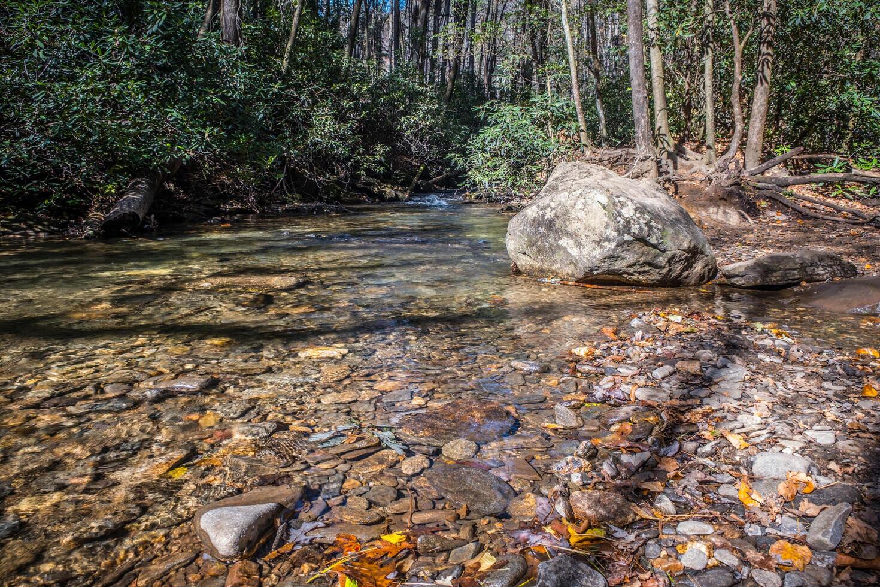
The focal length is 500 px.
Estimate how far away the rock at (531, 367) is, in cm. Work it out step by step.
Opposite edges: (510, 365), (547, 366)
Physical size ≈ 23.7 cm
Apparent size = √((547 − 510)² + (366 − 365)²) = 37 px
Distance = focal length × physical size ÷ apparent size = 500 × 23.7 ÷ 37 = 320.3 cm
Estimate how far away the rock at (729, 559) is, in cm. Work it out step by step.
Opposite edges: (714, 550), (740, 565)
Physical size ≈ 9.6 cm
Apparent size = √((740 − 714)² + (565 − 550)²) = 30 px
Distance = focal length × physical size ÷ apparent size = 500 × 9.6 ÷ 30 = 160.0 cm
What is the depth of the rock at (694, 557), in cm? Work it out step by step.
Opposite edges: (679, 558), (708, 558)
Physical size ≈ 9.6 cm
Apparent size = 708 − 679 = 29 px
Distance = focal length × physical size ÷ apparent size = 500 × 9.6 ÷ 29 = 165.5 cm
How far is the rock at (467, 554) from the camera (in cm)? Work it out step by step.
Opposite edges: (448, 560), (481, 546)
Physical size ≈ 12.2 cm
Apparent size = √((481 − 448)² + (560 − 546)²) = 36 px
Distance = focal length × physical size ÷ apparent size = 500 × 12.2 ÷ 36 = 169.4 cm
